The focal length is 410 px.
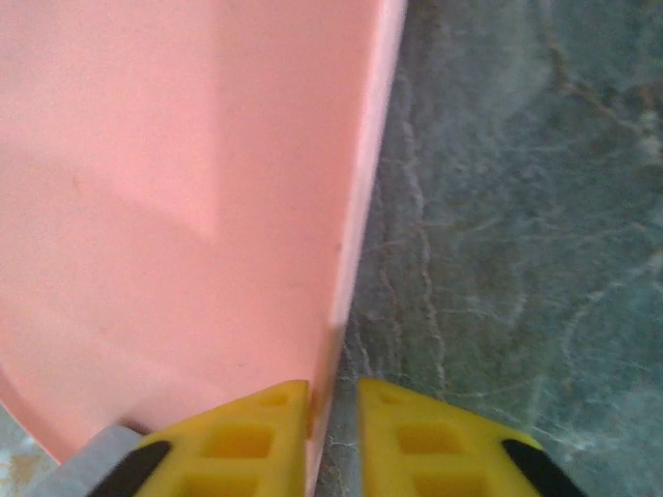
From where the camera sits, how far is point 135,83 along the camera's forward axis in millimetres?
98

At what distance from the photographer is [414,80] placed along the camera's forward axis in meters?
0.07

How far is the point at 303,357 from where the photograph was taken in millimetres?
107

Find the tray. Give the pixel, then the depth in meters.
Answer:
[155, 155], 0.104 meters

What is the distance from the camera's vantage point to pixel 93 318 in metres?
0.17

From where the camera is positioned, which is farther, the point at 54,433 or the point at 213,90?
the point at 54,433

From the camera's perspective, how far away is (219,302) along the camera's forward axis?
11.6 cm

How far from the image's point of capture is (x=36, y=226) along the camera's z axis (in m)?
0.16

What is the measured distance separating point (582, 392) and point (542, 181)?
0.127 ft

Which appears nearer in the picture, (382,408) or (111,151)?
(382,408)

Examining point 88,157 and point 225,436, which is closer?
point 225,436

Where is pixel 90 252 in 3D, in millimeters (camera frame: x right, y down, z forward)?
(-89, 3, 146)

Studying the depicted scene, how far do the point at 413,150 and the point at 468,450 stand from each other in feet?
0.16

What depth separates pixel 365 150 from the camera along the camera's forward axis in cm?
7.3

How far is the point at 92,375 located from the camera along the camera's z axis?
197mm

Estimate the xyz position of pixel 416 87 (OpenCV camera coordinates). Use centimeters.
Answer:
(1.3, -2.5, 6.5)

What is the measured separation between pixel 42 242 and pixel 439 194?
169 mm

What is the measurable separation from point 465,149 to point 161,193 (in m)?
0.08
